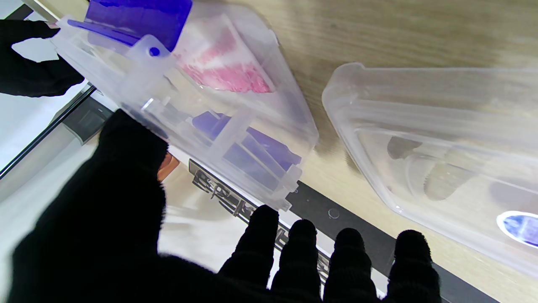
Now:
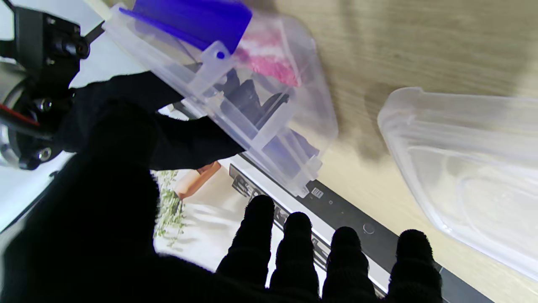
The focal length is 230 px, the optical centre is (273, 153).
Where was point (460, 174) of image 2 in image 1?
[407, 154]
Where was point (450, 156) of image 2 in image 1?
[396, 136]
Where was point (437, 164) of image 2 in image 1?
[384, 145]
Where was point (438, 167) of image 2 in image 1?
[385, 147]
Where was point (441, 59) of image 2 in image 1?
[377, 26]
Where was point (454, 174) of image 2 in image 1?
[402, 154]
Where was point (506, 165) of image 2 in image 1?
[448, 142]
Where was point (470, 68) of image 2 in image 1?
[407, 36]
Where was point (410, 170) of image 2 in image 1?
[361, 153]
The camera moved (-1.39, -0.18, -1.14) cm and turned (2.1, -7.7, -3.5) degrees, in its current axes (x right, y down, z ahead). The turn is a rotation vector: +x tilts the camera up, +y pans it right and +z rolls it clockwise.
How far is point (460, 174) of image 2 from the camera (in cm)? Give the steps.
In image 1: (407, 154)
Lens distortion: small
Without the rotation = (407, 154) rotated by (-2.1, 7.7, 3.5) degrees = (452, 173)
Disparity in x = 452 − 460 = -8 px, too small to triangulate
Estimated depth ≈ 11.5 cm
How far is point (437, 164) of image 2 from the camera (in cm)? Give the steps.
In image 1: (384, 145)
Lens distortion: small
Without the rotation = (384, 145) rotated by (-2.1, 7.7, 3.5) degrees = (425, 161)
Disparity in x = 425 − 437 = -12 px
Pixels from centre = 425 − 273 = 152 px
Depth = (focal length × move right − pixels from centre × move ahead) ÷ disparity = (230 × (-1.39) − 152 × (-1.14)) ÷ (-12) = (-319.7 − (-173.28)) ÷ (-12) = -146.42 ÷ (-12) = 12.2 cm
